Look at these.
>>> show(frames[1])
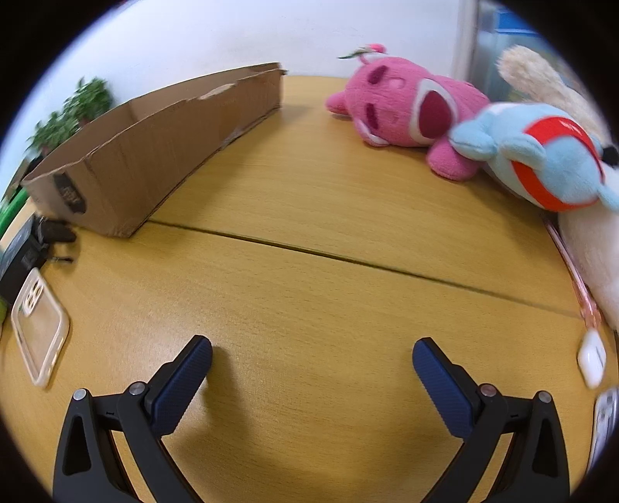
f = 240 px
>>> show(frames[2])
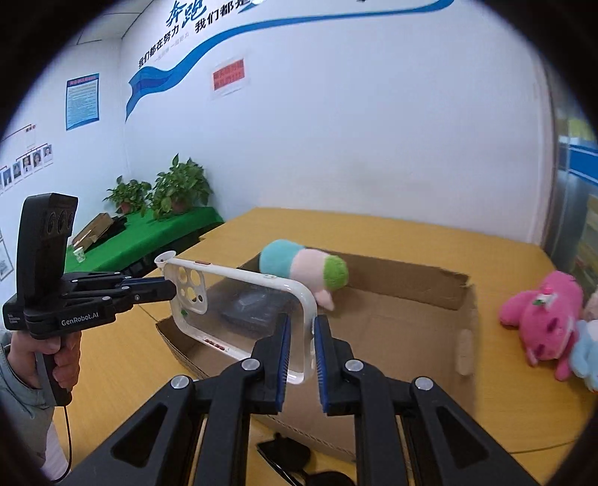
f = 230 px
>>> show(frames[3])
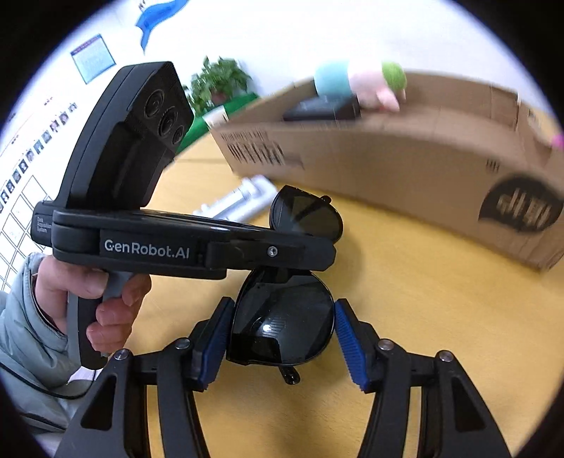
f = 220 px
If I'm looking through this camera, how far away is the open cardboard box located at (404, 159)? 12.4 centimeters
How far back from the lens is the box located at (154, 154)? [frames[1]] 16.1 centimeters
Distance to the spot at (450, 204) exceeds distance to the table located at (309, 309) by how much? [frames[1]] 6.1 centimeters
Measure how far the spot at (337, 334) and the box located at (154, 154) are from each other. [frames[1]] 20.8 centimeters
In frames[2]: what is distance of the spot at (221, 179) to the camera 119.3 centimeters
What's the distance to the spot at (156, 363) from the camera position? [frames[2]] 33.2 centimeters
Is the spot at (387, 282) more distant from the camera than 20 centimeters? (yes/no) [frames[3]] no
